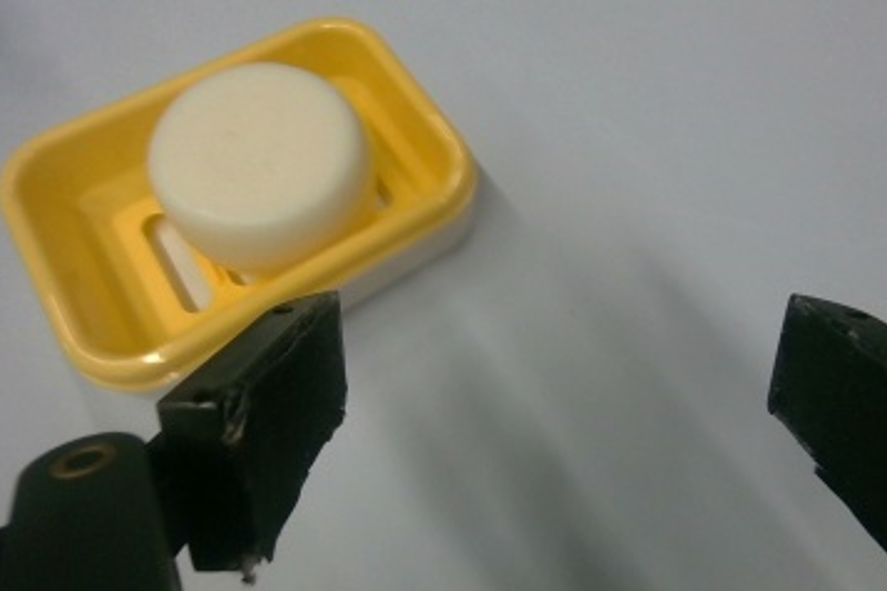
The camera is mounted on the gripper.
the white soap est. width: 6 cm
